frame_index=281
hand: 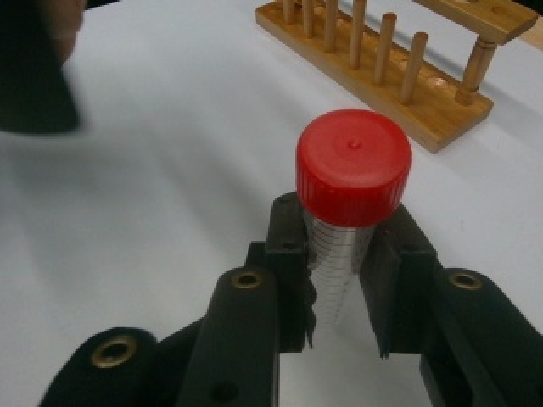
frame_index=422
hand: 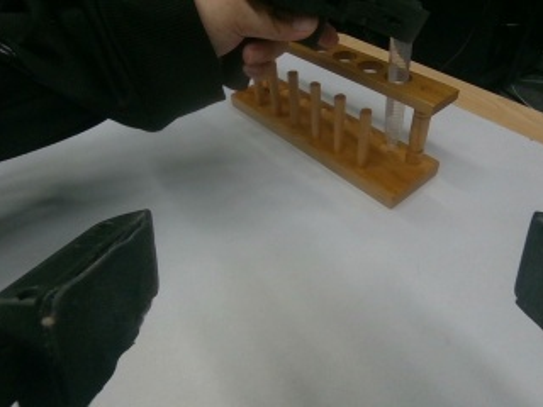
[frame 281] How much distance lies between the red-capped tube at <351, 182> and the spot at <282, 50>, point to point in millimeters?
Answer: 342 mm
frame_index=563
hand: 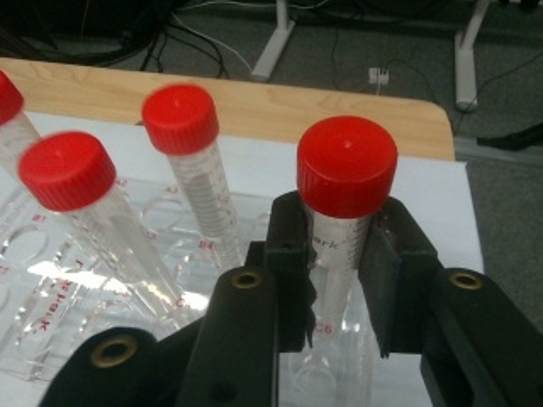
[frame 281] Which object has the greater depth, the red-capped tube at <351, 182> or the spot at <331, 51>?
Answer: the spot at <331, 51>
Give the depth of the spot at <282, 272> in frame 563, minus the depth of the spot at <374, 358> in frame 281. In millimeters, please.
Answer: -117 mm
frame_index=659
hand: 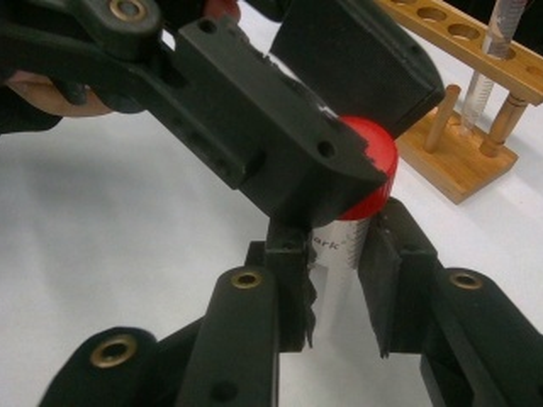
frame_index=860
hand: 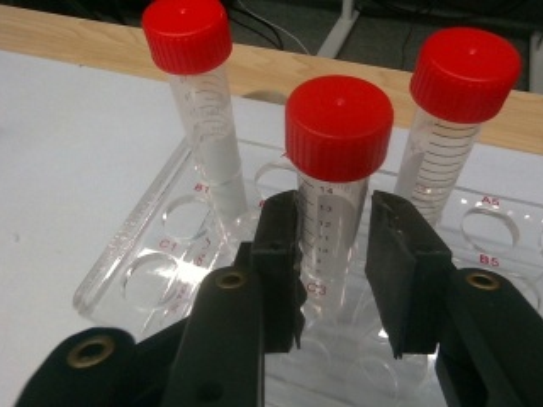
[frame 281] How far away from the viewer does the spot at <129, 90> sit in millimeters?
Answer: 337 mm
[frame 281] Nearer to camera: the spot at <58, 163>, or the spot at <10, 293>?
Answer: the spot at <10, 293>
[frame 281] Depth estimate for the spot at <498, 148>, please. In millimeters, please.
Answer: 269 mm
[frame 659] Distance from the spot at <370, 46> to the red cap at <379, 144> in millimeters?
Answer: 25 mm
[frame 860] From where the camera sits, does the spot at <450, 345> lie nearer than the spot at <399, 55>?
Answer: yes
